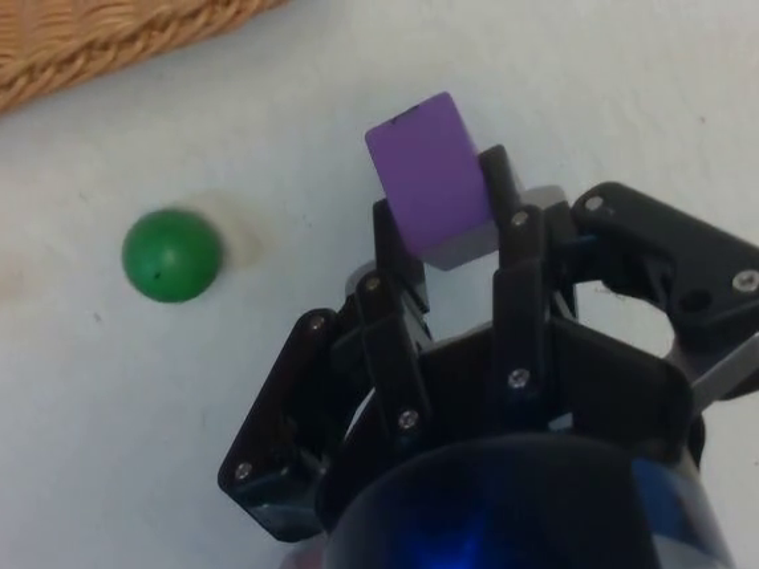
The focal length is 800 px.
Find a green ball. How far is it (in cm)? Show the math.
Location: (170, 248)
Endpoints: (122, 255), (222, 255)
Apparent span = 222 - 122 = 100 px
Physical span ≈ 4.4 cm
Distance from the camera = focal length × physical span / apparent span = 800 × 4.4 / 100 = 35.2 cm
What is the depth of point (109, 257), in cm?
40.0
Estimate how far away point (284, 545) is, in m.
0.513
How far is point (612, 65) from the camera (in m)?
0.326
